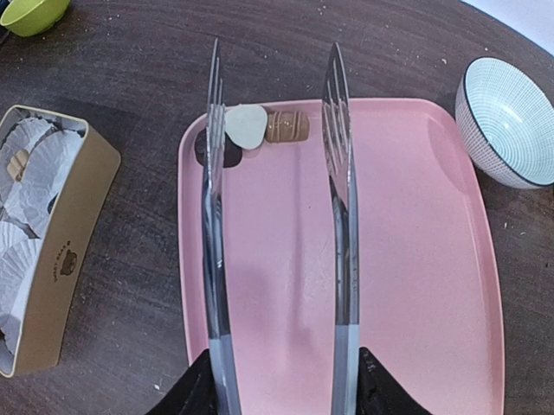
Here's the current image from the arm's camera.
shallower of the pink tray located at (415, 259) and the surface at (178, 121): pink tray located at (415, 259)
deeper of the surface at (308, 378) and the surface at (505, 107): surface at (505, 107)
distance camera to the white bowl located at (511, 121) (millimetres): 196
